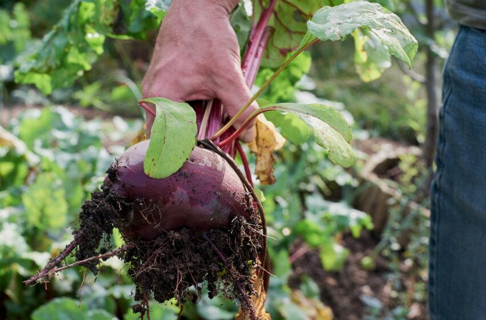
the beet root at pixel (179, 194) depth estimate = 26.2 in
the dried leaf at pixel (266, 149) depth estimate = 30.6 in
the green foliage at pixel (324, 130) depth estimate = 25.4 in
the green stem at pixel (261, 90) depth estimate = 26.1 in
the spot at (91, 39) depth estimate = 36.1 in
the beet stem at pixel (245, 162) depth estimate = 30.0 in
